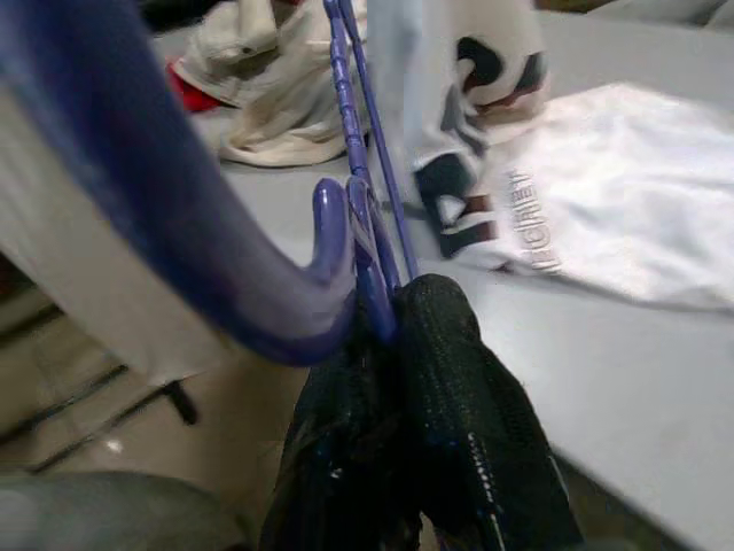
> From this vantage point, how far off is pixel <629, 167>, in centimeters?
About 34.5 centimeters.
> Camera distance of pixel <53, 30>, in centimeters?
About 5.0 centimeters.
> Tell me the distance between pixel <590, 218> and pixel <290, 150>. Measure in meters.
About 0.281 meters.
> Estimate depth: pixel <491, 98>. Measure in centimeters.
About 34.3 centimeters.
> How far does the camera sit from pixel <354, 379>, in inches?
About 2.6 inches.
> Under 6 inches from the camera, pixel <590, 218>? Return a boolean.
False
